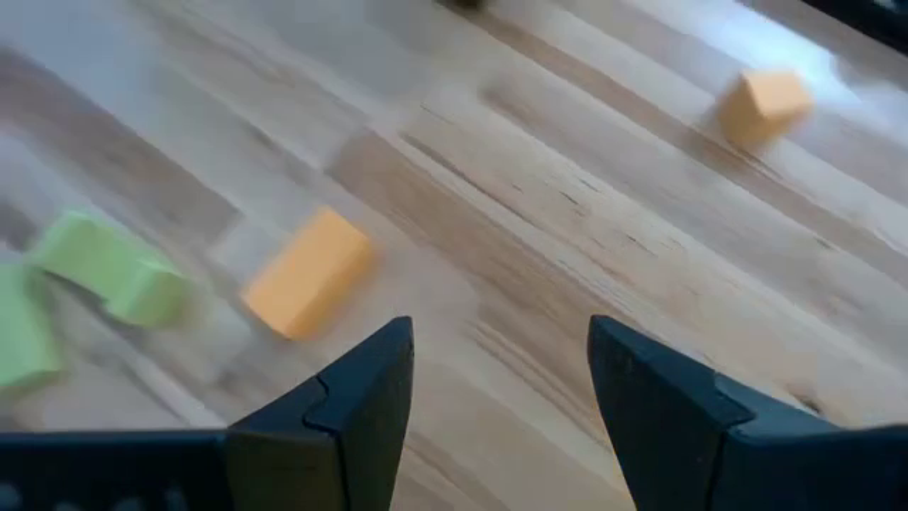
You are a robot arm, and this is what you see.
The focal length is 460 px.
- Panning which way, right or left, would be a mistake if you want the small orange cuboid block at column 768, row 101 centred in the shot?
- Left
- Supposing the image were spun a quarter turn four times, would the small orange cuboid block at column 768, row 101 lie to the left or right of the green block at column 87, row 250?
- Right
